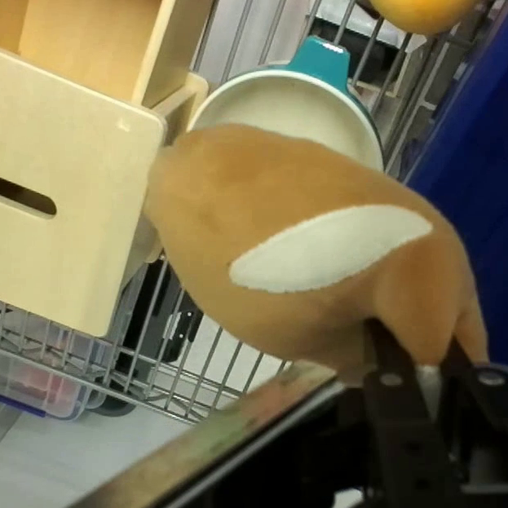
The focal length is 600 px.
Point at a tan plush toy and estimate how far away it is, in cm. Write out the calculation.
Position in the image: (312, 249)
Endpoints: (148, 182), (486, 337)
Span in the image = √((486 − 148)² + (337 − 182)²) = 372 px
Actual span ≈ 10.3 cm
Distance from the camera = focal length × actual span / span in the image = 600 × 10.3 / 372 = 16.6 cm
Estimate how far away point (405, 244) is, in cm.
15.1
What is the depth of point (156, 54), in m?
0.302
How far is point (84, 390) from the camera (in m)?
1.106
